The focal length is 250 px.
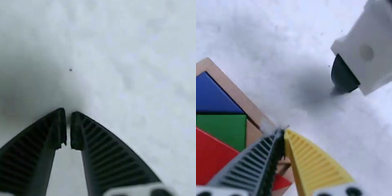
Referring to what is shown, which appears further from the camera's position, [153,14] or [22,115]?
[22,115]

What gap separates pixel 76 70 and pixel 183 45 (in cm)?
4.8

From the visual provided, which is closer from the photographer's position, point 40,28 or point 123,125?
point 40,28

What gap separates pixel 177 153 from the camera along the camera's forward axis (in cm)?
13.5

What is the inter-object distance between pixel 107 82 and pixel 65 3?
40mm

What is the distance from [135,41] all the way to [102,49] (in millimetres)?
14

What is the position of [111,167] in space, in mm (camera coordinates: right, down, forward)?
(5, 26, 93)

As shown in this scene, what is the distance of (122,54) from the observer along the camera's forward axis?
0.360ft

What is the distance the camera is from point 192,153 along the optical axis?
135 millimetres

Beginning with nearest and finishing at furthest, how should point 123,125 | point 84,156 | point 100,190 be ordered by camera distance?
point 100,190
point 84,156
point 123,125

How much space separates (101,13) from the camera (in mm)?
102

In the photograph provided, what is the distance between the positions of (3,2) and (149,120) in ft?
0.283

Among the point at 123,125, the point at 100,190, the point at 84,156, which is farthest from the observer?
the point at 123,125

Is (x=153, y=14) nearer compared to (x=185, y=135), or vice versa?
(x=153, y=14)

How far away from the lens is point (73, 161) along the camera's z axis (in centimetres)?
13.7

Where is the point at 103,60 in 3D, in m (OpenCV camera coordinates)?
(0.002, -0.017, 0.111)

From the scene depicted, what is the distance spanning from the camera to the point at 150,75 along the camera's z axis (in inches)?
4.52

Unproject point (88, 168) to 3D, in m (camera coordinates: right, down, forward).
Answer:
(-0.004, 0.028, 0.098)

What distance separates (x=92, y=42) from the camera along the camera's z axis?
4.22 inches

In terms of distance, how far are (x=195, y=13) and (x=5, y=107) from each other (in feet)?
0.317

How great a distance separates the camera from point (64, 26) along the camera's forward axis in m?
0.104

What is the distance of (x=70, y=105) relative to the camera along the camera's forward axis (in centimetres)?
12.1

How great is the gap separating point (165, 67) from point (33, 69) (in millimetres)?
60
